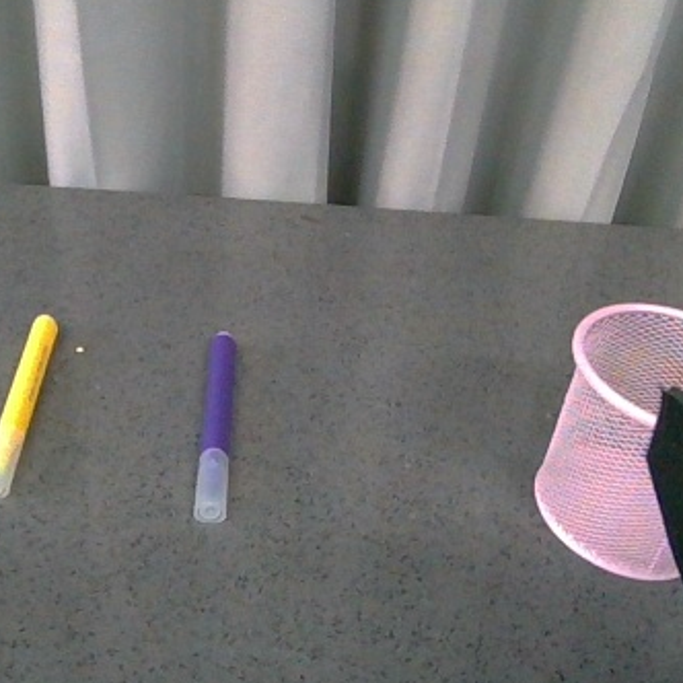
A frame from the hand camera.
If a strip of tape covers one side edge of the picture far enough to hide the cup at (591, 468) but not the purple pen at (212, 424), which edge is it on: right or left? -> right
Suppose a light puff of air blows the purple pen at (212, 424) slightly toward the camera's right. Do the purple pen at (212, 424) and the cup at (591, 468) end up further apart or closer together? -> closer together
